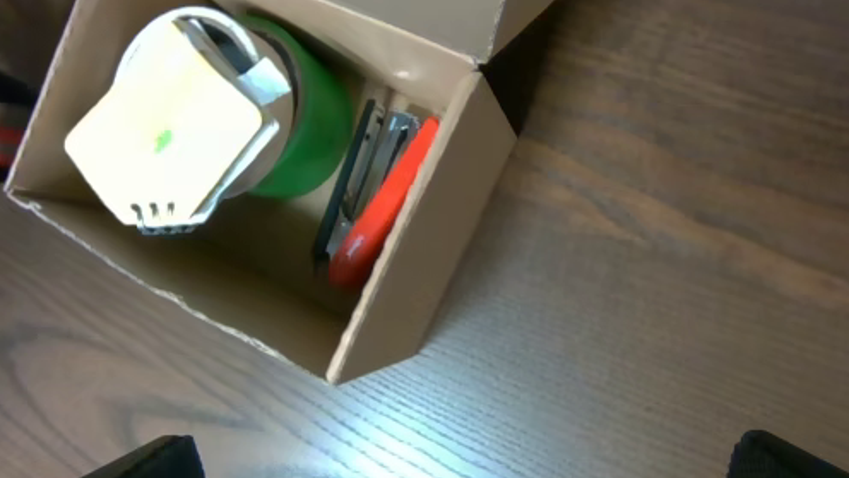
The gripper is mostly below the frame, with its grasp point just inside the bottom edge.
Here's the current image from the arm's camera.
[INFO] delta to the green-edged tape roll (gripper frame): left 0.07m, then up 0.01m, then forward 0.22m
[INFO] L/R offset from the fingertips to the box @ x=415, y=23: left 0.02m
[INFO] the box height off gripper centerline, wrist view: up 0.07m
[INFO] camera-to-box distance: 0.21m
